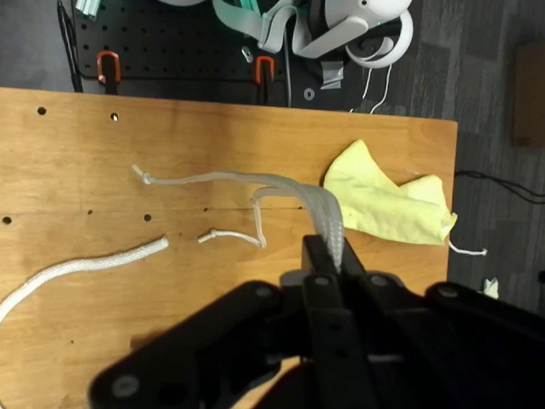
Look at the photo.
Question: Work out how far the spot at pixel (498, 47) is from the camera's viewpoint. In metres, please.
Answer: Depth: 1.979 m.

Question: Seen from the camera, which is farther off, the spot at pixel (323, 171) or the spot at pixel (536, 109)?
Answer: It's the spot at pixel (536, 109).

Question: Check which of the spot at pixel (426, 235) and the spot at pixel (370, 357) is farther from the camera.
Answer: The more distant is the spot at pixel (426, 235).

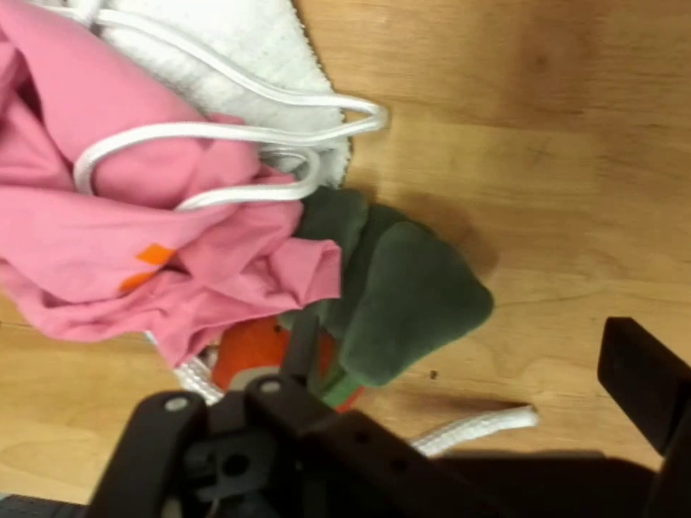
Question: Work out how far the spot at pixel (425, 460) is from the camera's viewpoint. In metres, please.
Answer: Depth: 0.086 m.

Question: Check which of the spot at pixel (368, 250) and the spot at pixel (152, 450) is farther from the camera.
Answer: The more distant is the spot at pixel (368, 250).

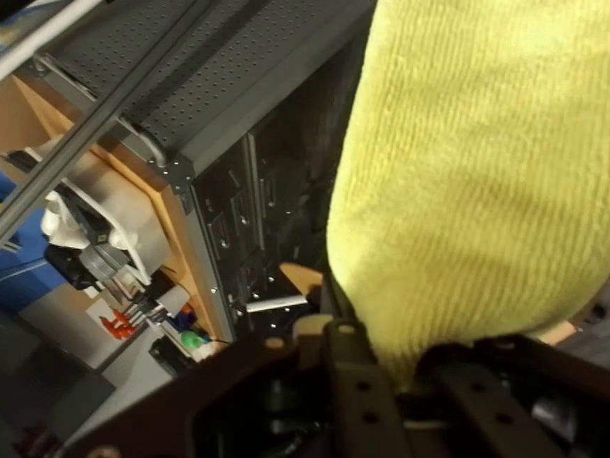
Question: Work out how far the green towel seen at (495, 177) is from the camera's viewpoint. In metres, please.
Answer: Depth: 0.138 m.

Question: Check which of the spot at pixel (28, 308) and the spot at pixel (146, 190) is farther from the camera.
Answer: The more distant is the spot at pixel (28, 308).

